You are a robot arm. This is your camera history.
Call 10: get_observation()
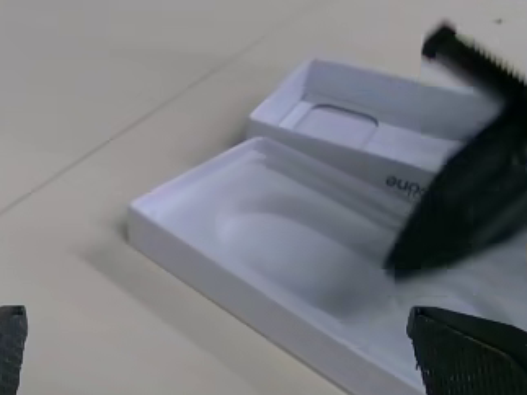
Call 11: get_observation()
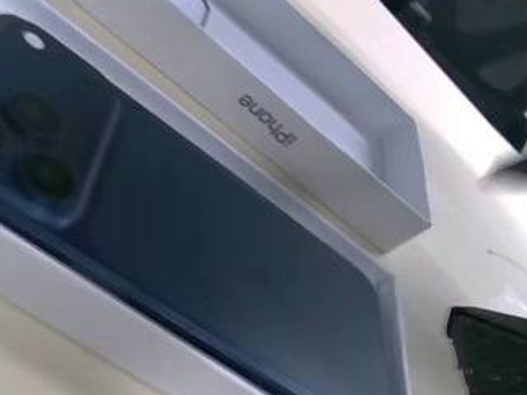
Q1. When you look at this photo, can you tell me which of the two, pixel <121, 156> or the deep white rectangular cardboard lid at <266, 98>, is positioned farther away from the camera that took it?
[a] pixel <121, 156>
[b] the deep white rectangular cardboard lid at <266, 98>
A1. b

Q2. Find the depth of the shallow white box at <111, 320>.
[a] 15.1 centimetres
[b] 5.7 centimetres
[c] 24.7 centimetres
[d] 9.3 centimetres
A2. a

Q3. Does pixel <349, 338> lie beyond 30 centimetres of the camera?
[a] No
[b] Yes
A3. a

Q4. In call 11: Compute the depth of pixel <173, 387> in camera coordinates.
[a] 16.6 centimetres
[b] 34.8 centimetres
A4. a

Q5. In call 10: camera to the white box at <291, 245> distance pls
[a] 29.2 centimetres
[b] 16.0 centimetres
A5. a

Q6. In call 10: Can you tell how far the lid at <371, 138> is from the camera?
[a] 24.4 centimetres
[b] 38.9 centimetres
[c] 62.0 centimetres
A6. b

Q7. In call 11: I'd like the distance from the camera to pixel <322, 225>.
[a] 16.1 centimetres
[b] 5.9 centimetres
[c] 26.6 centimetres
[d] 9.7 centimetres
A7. c

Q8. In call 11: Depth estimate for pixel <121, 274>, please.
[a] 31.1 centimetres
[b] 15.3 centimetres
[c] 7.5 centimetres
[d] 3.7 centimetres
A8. b

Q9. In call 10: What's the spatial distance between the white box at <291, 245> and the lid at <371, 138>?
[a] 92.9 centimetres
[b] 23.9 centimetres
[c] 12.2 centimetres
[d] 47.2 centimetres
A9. c

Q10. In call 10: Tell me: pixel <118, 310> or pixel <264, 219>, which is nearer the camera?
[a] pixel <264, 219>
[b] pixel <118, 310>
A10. b

